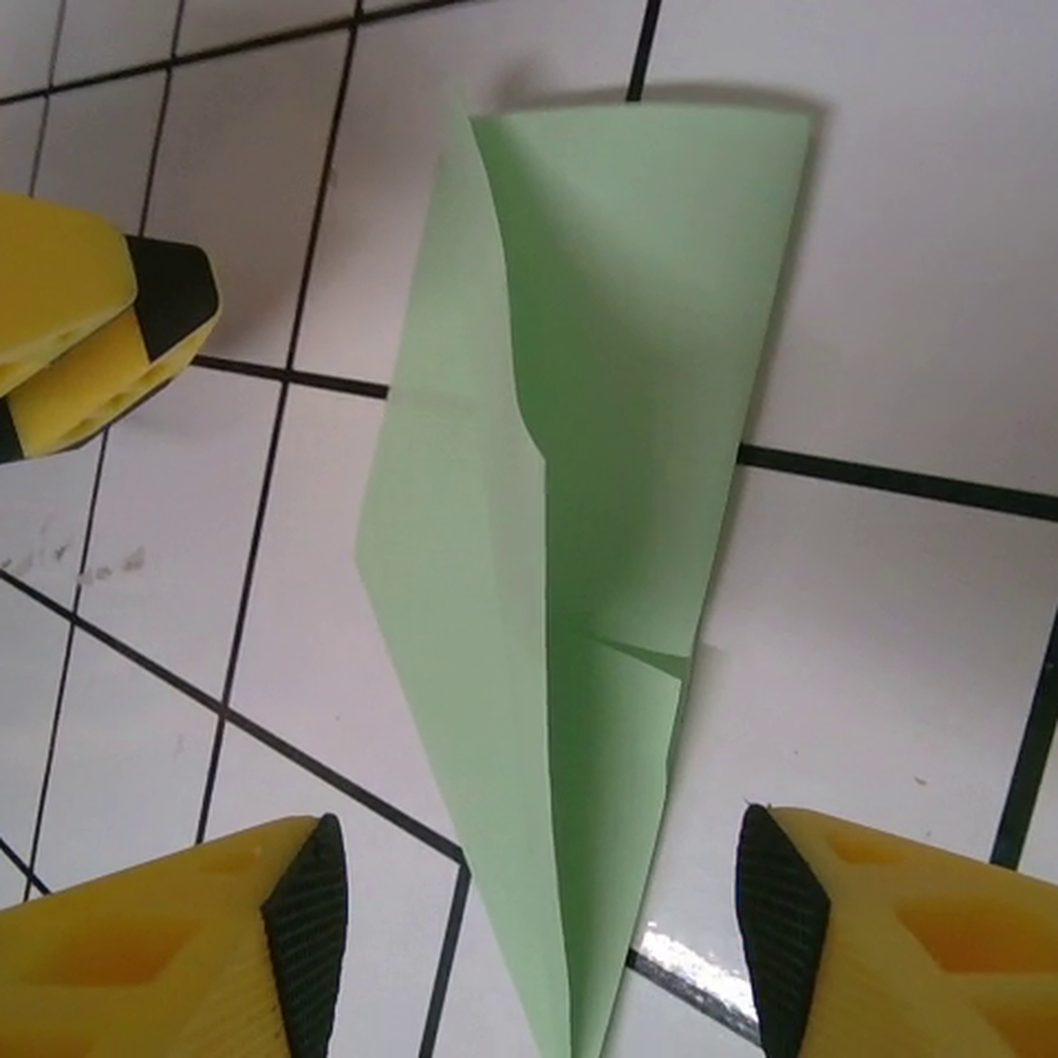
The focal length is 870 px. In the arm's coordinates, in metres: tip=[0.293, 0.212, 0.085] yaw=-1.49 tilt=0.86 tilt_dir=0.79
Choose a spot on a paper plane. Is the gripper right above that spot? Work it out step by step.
Paper plane: at (580, 552)
Spot straight below the gripper: (801, 783)
Gap right in the picture ~ -0.044 m
Gap up in the picture ~ 0.045 m
Picture right, in the arm's axes = (cos(yaw), sin(yaw)) = (cos(-1.49), sin(-1.49)) = (0.081, -0.997)
Picture up, in the arm's axes = (-sin(yaw), cos(yaw)) = (0.997, 0.081)
Move = gap right * picture right + gap up * picture up = -0.044 * (0.081, -0.997) + 0.045 * (0.997, 0.081) = (0.041, 0.048) m
New position = tip + move = (0.293, 0.212) + (0.041, 0.048) = (0.334, 0.260) m
Distance to move = sqrt(0.041**2 + 0.048**2) = 0.063 m
Lined up (within 0.02 m)? 0.063 >= 0.02, so no
